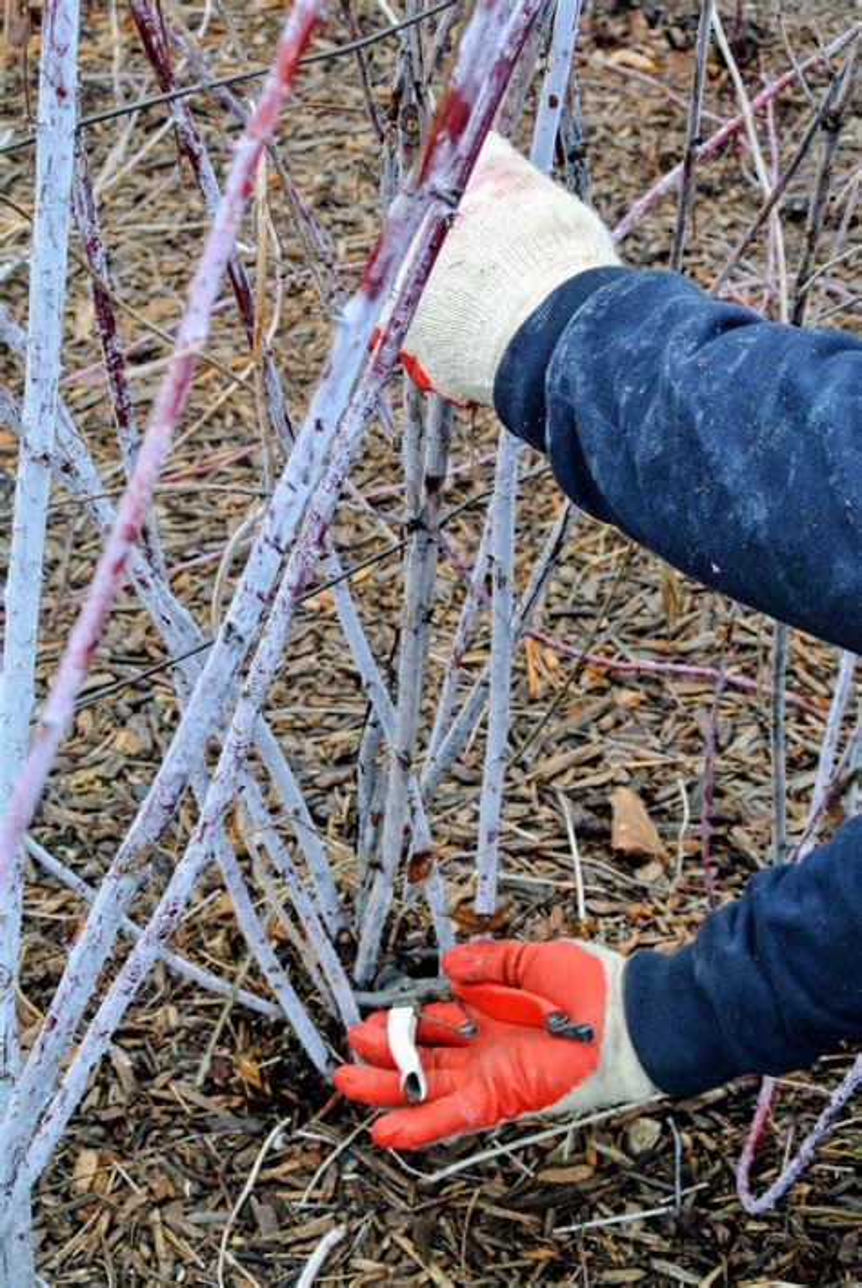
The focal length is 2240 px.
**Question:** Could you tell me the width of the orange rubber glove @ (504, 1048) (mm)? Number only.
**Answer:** 109

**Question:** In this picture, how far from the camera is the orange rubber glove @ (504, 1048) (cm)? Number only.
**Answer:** 138.0

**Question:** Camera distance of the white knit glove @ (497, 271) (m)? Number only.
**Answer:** 1.111

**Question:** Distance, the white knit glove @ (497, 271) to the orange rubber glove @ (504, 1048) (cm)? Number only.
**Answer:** 51.0

